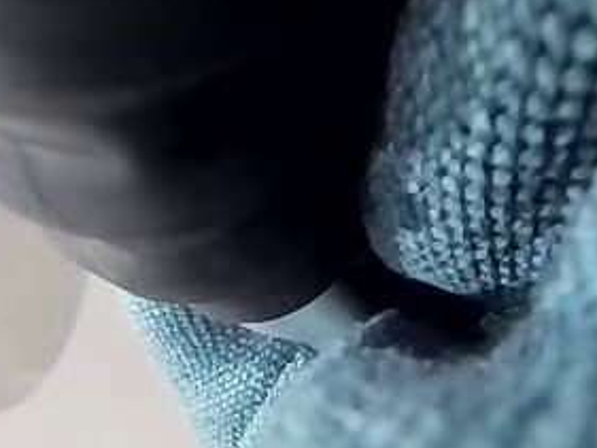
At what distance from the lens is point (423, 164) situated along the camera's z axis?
0.053 meters

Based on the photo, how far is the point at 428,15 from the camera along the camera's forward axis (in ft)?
0.163

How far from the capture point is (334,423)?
0.055 meters

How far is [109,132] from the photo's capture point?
5.1cm

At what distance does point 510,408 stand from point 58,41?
0.126ft

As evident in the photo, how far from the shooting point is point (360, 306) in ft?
0.275

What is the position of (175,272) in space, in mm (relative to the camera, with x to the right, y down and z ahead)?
(-13, 5, 73)

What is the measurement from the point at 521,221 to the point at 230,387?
65mm

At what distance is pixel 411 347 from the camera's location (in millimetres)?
68

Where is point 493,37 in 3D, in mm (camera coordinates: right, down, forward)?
(14, -13, 45)

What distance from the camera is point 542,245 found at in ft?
0.175

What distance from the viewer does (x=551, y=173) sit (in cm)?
4.8

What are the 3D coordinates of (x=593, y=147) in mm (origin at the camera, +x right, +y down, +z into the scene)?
(22, -6, 46)

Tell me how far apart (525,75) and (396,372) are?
1.13 inches

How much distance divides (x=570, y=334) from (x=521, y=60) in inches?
0.79

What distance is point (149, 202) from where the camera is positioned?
5.8 centimetres

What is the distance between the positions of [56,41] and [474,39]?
1.08 inches
